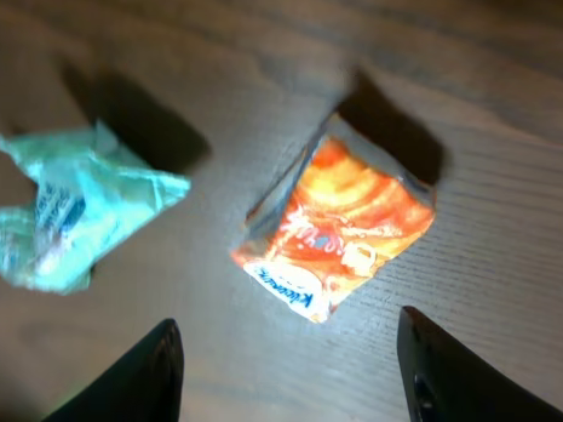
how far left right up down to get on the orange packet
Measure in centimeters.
2.4 centimetres to the right, 1.0 centimetres up
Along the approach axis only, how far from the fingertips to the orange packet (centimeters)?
Approx. 5.5 centimetres
